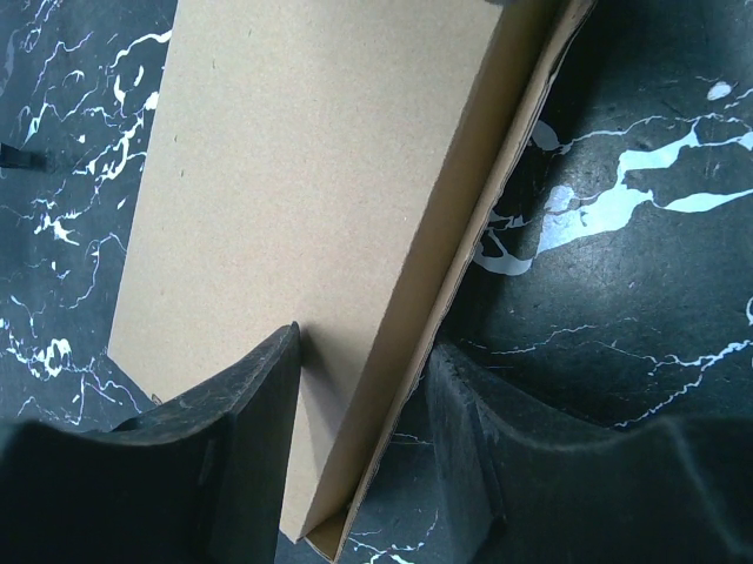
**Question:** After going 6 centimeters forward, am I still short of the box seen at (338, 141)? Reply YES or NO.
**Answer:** NO

